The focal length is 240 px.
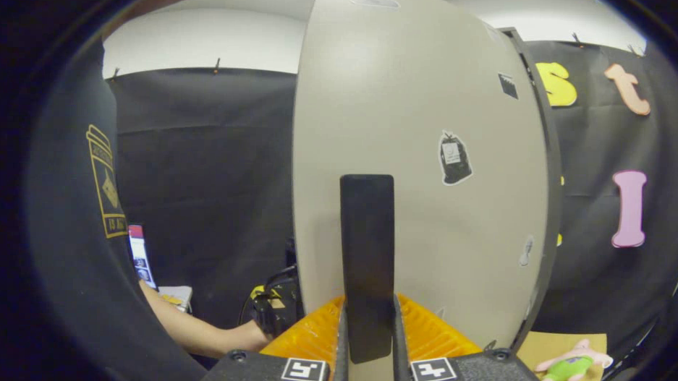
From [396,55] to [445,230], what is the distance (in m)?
0.17

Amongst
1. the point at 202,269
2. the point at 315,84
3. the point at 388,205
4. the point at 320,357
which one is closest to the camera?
the point at 320,357

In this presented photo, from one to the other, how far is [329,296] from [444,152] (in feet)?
0.47

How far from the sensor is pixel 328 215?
139mm

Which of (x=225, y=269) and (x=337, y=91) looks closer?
(x=337, y=91)

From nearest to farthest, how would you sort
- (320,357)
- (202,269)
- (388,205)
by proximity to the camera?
1. (320,357)
2. (388,205)
3. (202,269)

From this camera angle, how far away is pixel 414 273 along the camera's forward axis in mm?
151

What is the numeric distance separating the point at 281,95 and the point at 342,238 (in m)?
1.00

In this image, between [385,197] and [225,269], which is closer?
[385,197]

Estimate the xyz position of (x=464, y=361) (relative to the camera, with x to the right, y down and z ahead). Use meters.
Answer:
(0.041, 0.066, 0.049)

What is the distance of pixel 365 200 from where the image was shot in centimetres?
11.5

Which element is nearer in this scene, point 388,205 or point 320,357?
point 320,357

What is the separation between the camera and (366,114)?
0.15 metres

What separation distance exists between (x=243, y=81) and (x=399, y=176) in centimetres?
110.5

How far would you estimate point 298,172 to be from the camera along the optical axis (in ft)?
0.46

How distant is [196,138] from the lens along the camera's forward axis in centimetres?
89.4

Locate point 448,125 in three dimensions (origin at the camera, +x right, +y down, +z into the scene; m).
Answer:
(0.085, -0.061, 0.163)

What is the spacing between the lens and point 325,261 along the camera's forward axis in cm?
13.7

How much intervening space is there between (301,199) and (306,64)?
108mm

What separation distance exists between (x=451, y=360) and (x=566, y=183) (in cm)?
73.2

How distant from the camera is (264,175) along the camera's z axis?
90.4 centimetres

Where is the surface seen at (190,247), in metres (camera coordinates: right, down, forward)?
(-0.683, 0.270, 0.863)

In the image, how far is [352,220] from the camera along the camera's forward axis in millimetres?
114
